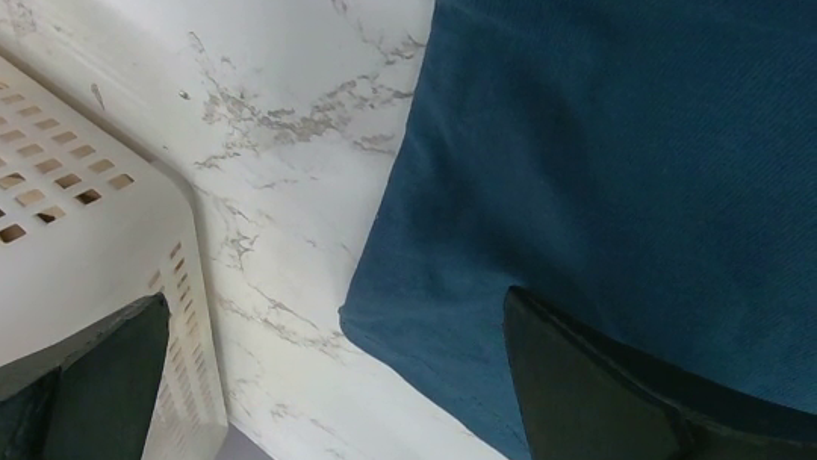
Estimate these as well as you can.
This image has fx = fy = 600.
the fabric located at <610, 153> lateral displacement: right: 51 mm
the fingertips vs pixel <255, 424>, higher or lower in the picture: higher
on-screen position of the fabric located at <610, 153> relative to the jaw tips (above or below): above
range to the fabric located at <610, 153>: 108 mm
